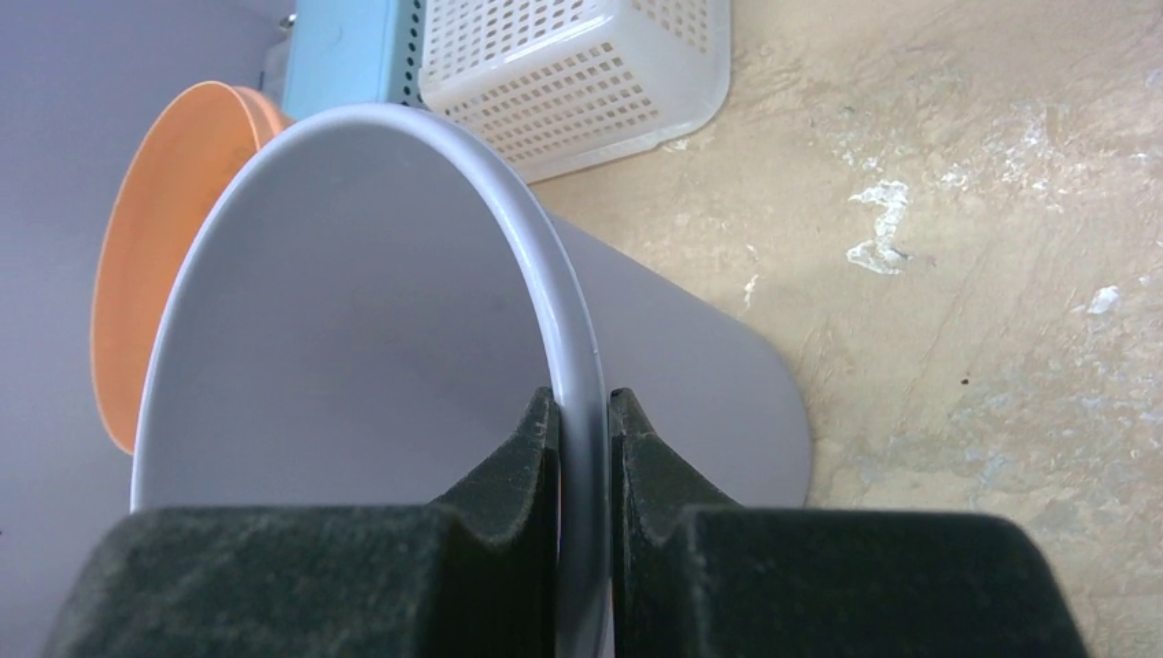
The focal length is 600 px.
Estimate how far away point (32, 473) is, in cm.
62.3
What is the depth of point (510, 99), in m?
0.456
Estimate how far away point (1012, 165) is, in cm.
33.1
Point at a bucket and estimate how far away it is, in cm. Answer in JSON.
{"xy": [390, 298], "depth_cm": 27.3}
